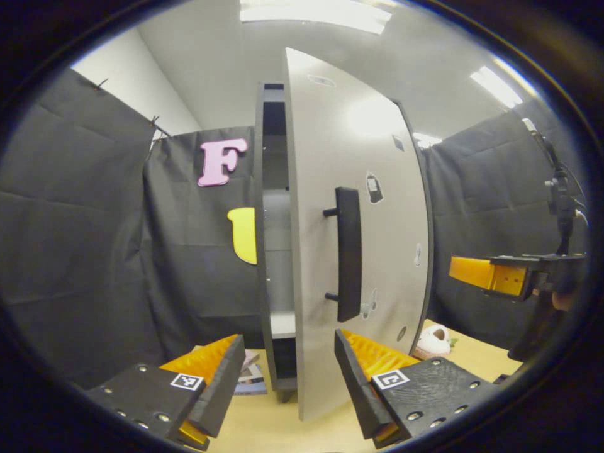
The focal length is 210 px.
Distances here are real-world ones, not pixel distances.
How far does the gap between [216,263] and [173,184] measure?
1.863 feet

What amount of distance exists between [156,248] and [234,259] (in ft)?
1.420

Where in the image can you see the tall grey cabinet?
(267, 189)

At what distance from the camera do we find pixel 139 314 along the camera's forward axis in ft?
2.204

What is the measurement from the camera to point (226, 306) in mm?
855

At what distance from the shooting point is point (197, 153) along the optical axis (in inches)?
40.71

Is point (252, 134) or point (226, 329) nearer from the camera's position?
point (226, 329)

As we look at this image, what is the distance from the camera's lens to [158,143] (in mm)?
969

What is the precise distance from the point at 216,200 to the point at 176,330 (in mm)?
838

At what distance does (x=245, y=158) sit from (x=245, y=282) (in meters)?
0.776

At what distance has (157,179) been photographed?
0.914m

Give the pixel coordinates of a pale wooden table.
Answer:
[266,431]

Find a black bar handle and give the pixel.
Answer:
(348,253)

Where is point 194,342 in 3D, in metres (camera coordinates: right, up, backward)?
(-0.551, -0.700, -0.784)

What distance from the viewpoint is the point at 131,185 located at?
78.2 cm

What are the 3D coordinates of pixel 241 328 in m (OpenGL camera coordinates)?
(-0.285, -0.573, -0.841)

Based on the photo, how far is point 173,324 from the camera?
2.536ft

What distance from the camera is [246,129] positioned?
113.3cm

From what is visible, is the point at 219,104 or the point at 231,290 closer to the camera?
the point at 231,290

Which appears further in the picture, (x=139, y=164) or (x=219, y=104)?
(x=219, y=104)
